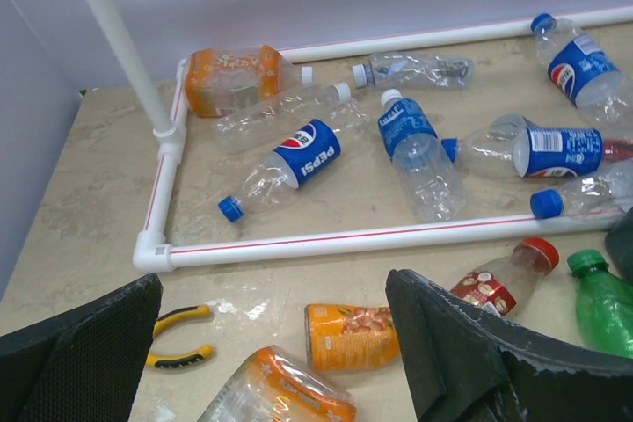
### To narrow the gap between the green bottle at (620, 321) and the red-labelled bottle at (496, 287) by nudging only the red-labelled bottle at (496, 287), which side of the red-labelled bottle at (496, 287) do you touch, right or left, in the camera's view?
left

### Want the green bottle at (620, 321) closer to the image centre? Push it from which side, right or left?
right

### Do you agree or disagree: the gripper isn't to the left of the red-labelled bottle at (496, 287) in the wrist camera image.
disagree

